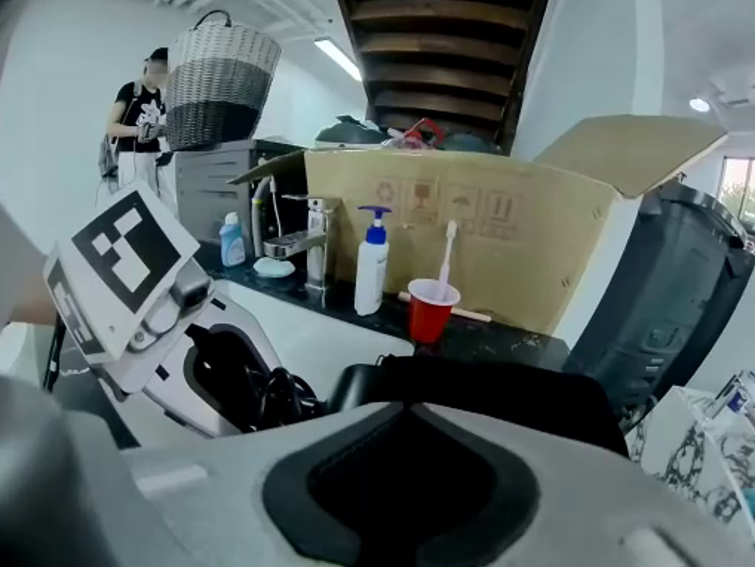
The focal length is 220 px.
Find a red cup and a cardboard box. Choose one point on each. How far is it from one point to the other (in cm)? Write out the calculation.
Red cup: at (426, 315), depth ≈ 30.6 cm
Cardboard box: at (528, 220), depth ≈ 30.2 cm
Offset across the image ≈ 20.7 cm
Depth offset = 30.6 - 30.2 = 0.4 cm
Straight-line distance = √(offset across the image² + depth offset²) = √(20.7² + 0.4²) = 20.7 cm
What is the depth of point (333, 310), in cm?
36.5
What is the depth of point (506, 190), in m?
0.288
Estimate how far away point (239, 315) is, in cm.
16.4
